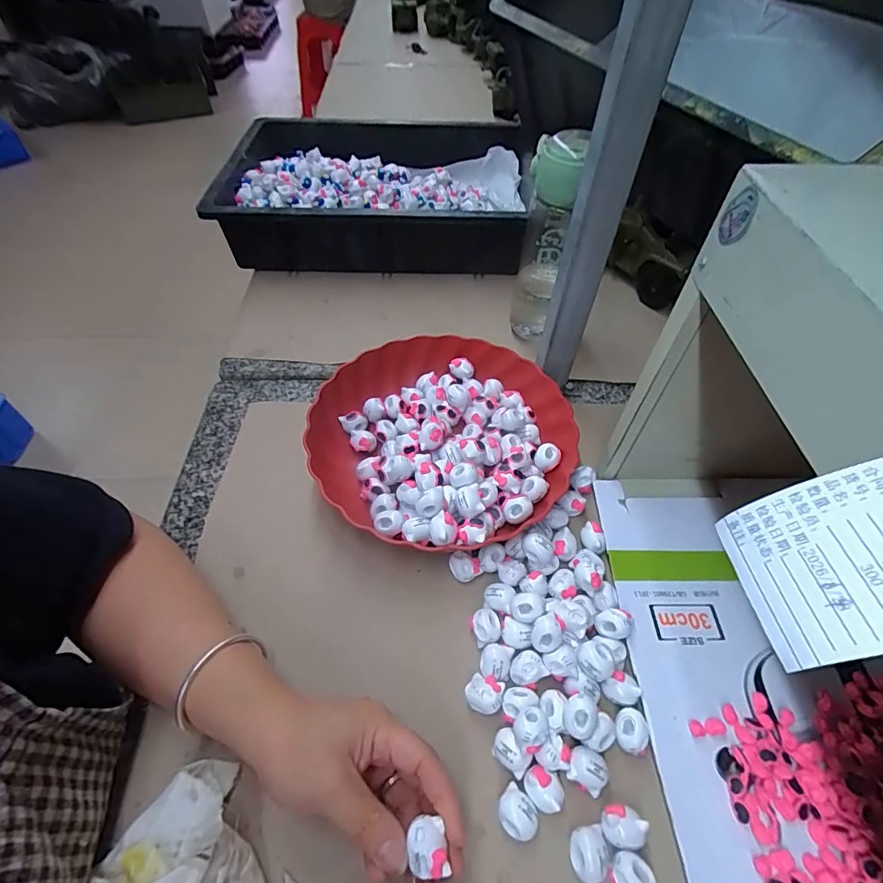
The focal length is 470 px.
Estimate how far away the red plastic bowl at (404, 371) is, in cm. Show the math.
Opposite edges: (302, 443), (579, 443)
Actual span: about 26.3 cm
Span in pixels = 579 - 302 = 277 px
Distance = focal length * actual span / span in pixels = 470 * 26.3 / 277 = 44.6 cm
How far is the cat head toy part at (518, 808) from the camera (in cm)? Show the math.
Opposite edges: (501, 794), (533, 838)
Actual span: about 3.4 cm
Span in pixels = sqrt((533 - 501)^2 + (838 - 794)^2) = 54 px
Distance = focal length * actual span / span in pixels = 470 * 3.4 / 54 = 29.6 cm
